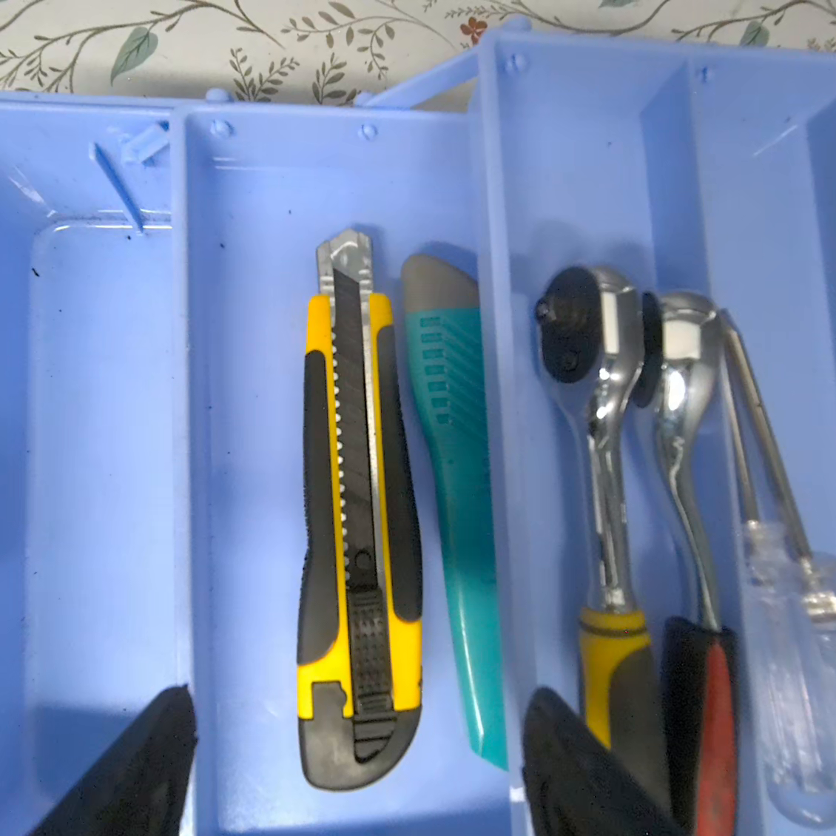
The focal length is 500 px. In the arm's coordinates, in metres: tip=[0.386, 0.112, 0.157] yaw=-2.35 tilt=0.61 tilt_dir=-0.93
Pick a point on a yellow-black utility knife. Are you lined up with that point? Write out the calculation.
Yellow-black utility knife: pixel (359, 618)
Going straight down, the gripper lands at: (336, 638)
Gap right in the picture ~ 0.006 m
Gap up in the picture ~ 0.006 m
Picture right, in the arm's axes = (cos(yaw), sin(yaw)) = (cos(-2.35), sin(-2.35)) = (-0.703, -0.711)
Picture up, in the arm's axes = (-sin(yaw), cos(yaw)) = (0.711, -0.703)
Move = gap right * picture right + gap up * picture up = 0.006 * (-0.703, -0.711) + 0.006 * (0.711, -0.703) = (0.000, -0.008) m
New position = tip + move = (0.386, 0.112) + (0.000, -0.008) = (0.386, 0.104) m
Length of the move = sqrt(0.000**2 + (-0.008)**2) = 0.008 m
Lined up (within 0.02 m)? 0.008 < 0.02, so yes
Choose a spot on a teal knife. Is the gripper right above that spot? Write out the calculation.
Teal knife: pixel (438, 288)
Going straight down, the gripper lands at: (336, 638)
Gap right in the picture ~ 0.033 m
Gap up in the picture ~ 0.104 m
Picture right, in the arm's axes = (cos(yaw), sin(yaw)) = (cos(-2.35), sin(-2.35)) = (-0.703, -0.711)
Picture up, in the arm's axes = (-sin(yaw), cos(yaw)) = (0.711, -0.703)
Move = gap right * picture right + gap up * picture up = 0.033 * (-0.703, -0.711) + 0.104 * (0.711, -0.703) = (0.051, -0.097) m
New position = tip + move = (0.386, 0.112) + (0.051, -0.097) = (0.437, 0.015) m
Length of the move = sqrt(0.051**2 + (-0.097)**2) = 0.110 m
Lined up (within 0.02 m)? 0.110 >= 0.02, so no
